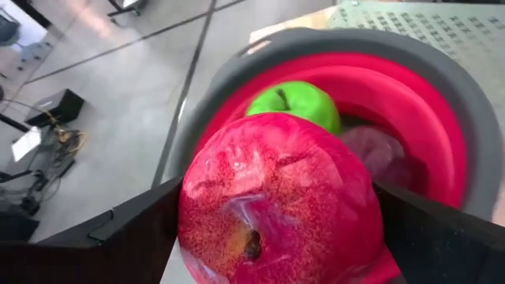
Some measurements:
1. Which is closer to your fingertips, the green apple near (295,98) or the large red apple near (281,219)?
large red apple
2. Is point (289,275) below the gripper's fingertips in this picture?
yes
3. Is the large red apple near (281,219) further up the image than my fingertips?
no
